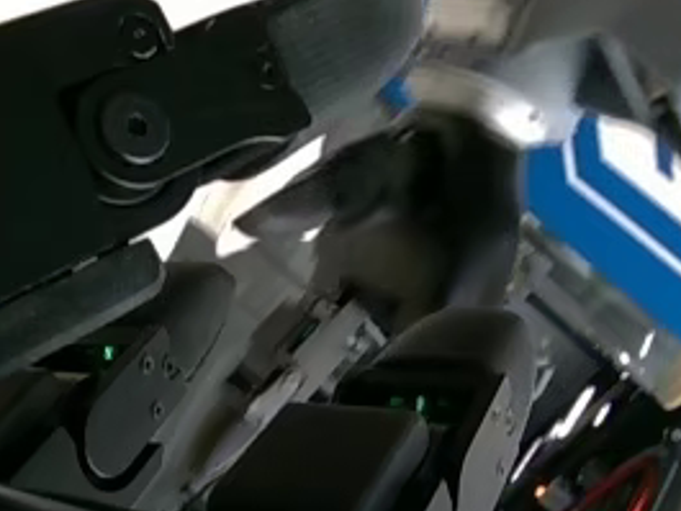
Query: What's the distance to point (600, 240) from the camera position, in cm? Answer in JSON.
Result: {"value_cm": 130.8}
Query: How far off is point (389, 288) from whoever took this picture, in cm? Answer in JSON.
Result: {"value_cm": 38.7}
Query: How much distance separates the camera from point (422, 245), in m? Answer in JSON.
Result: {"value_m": 0.379}
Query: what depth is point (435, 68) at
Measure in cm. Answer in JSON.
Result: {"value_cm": 39.8}
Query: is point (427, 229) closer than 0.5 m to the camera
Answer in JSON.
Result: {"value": true}
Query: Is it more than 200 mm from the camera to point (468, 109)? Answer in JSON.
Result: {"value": true}
